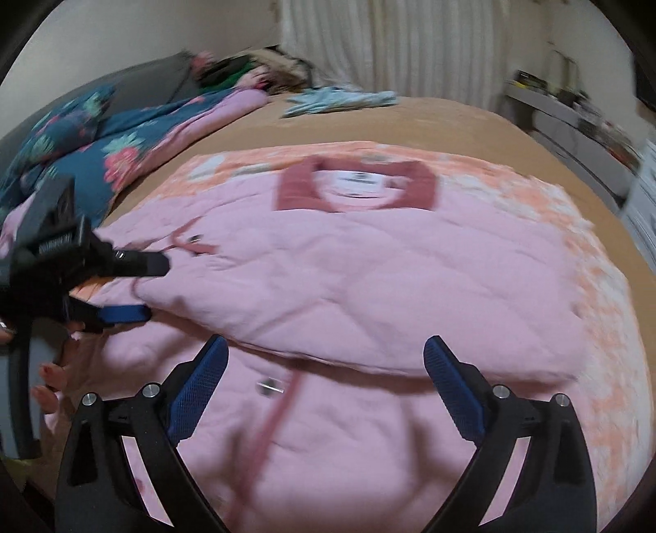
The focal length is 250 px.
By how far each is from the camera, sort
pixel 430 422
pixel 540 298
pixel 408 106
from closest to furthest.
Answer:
pixel 430 422 < pixel 540 298 < pixel 408 106

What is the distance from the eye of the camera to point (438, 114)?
81.3 cm

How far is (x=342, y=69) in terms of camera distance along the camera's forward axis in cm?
188.1

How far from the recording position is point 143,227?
1.059 feet

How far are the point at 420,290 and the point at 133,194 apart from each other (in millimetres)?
757

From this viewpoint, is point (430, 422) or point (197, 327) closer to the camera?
point (430, 422)

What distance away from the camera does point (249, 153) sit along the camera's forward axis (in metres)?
0.559

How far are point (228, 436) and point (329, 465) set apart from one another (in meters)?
0.069

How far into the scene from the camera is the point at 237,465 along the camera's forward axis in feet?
0.386

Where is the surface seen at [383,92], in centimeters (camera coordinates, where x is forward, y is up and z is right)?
(96.3, 84.2, 27.1)

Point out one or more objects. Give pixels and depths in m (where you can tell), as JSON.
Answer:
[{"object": "bed", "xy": [431, 119], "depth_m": 0.739}, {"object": "pink quilted jacket", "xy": [369, 279]}]

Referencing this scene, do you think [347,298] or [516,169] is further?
[516,169]

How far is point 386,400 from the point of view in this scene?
0.491 ft

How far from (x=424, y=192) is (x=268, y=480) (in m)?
0.345

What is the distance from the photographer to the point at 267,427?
14.0 cm

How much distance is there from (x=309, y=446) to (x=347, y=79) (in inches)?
106.23

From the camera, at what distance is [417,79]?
179.7 centimetres

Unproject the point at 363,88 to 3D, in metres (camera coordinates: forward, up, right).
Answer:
(1.996, 1.781, 0.370)
